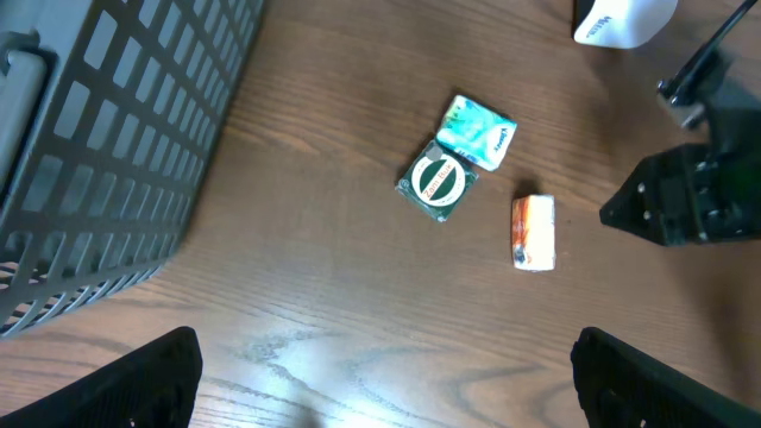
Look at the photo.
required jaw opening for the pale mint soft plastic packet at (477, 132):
7.2 centimeters
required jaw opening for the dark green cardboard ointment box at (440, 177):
6.2 centimeters
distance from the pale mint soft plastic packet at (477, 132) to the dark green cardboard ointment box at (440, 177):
6.1 centimeters
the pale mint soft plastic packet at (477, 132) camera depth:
40.1 centimeters
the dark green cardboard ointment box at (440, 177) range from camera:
40.2 centimeters
